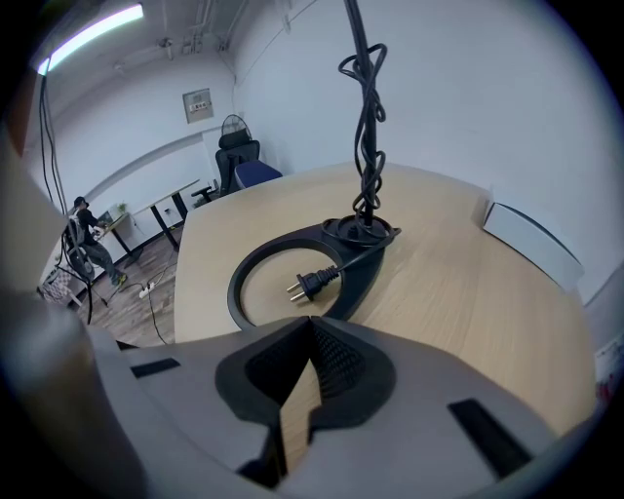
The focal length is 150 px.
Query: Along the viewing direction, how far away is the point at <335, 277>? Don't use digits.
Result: Fifteen centimetres
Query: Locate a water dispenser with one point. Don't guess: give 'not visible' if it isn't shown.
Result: not visible
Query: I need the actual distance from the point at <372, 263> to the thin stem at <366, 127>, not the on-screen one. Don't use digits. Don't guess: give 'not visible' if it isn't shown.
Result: Fourteen centimetres
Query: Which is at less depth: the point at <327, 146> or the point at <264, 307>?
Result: The point at <264, 307>
